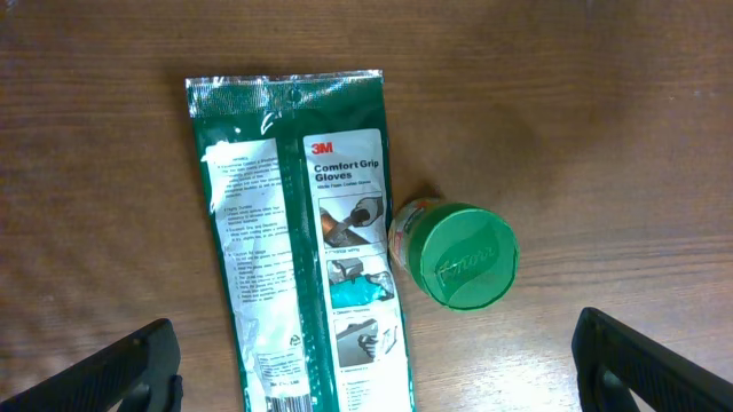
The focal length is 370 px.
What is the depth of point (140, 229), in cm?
27.2
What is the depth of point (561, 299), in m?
0.34
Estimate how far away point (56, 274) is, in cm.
26.5
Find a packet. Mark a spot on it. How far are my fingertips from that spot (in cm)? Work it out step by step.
Where the fingertips would meet: at (363, 338), depth ≈ 9.5 cm
Packet: at (291, 129), depth ≈ 27.2 cm
Ahead = object depth - fingertip depth = 27.2 - 9.5 = 17.7 cm
Right of the fingertips ≈ -5.4 cm
Down from the fingertips ≈ -9.0 cm
Distance = √(ahead² + right² + down²) = √(17.7² + (-5.4)² + (-9.0)²) = 20.6 cm
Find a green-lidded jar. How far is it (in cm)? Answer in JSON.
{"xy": [454, 245], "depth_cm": 22.5}
